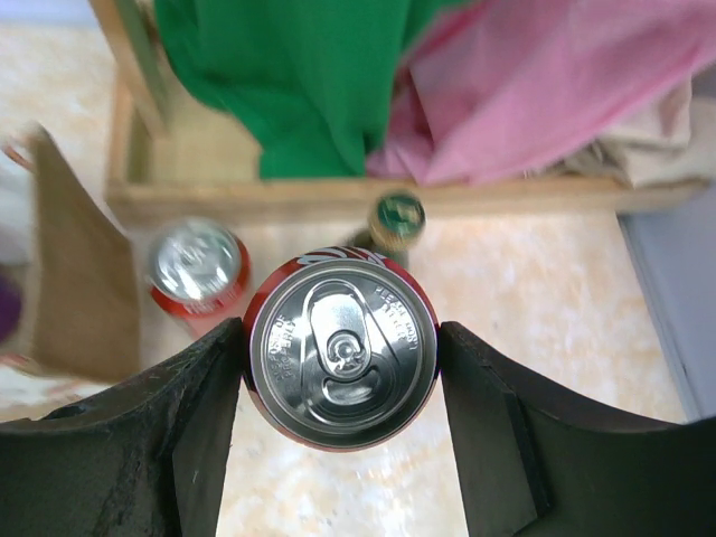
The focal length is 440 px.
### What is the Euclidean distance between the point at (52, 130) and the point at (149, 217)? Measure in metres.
They're about 0.149m apart.

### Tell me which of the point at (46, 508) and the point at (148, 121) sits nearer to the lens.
The point at (46, 508) is closest.

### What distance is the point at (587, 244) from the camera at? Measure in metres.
0.455m.

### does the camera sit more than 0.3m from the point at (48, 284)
no

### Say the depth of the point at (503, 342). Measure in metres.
The depth is 0.401m.

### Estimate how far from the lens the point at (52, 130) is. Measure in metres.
That's 0.405m.

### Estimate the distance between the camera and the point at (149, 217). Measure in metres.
The camera is 0.363m from the point at (149, 217).

